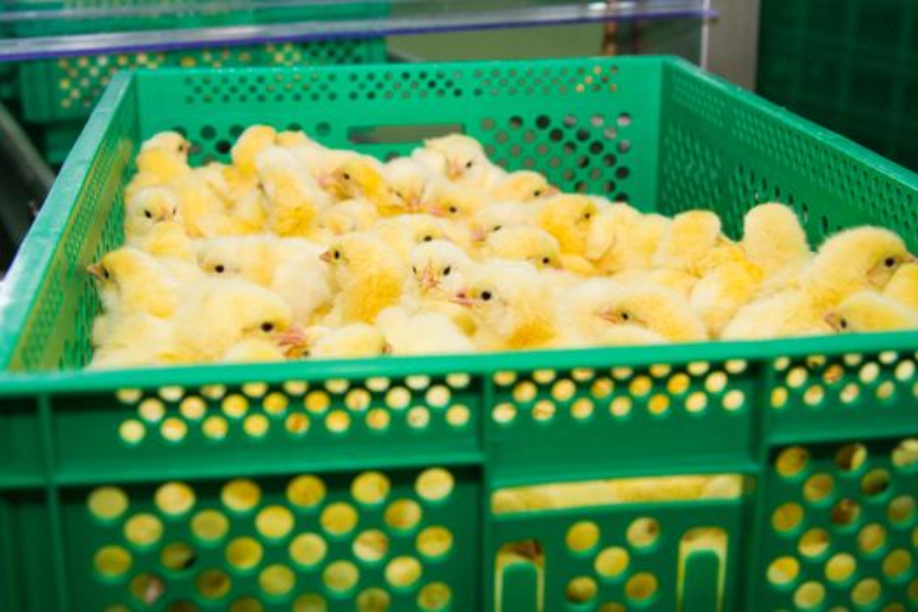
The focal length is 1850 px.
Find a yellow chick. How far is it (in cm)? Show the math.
Position in the image: (273, 270)
Opposite edges: (201, 243), (331, 291)
Size in the image = sqrt((331 - 201)^2 + (291 - 243)^2) = 139 px
Actual size: about 7.5 cm
Depth = focal length * actual size / size in the image = 1850 * 7.5 / 139 = 99.8 cm
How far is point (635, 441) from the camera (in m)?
0.715
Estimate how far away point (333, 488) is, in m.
0.707
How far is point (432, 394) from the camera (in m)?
0.701
